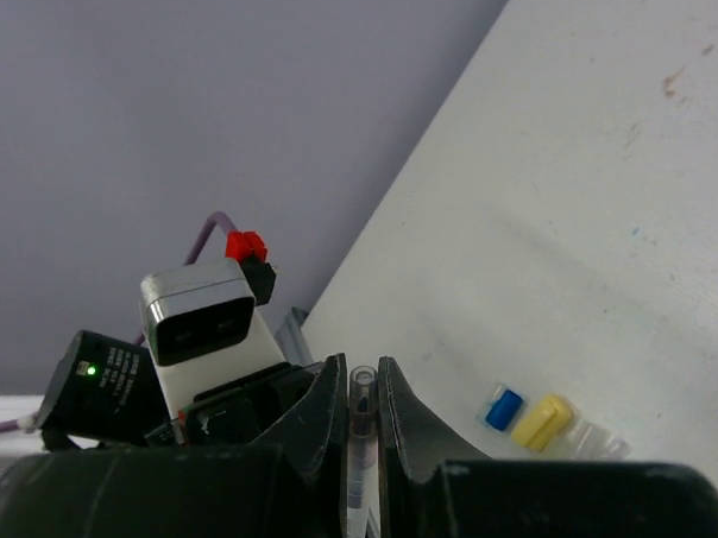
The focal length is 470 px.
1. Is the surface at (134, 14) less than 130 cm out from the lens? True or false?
true
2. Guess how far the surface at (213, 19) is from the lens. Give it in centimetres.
53.9 cm
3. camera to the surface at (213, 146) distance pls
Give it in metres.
0.606 m
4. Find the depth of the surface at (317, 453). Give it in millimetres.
71 mm
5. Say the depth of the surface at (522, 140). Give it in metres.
0.475 m
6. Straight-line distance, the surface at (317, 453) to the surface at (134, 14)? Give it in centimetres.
59.0 cm
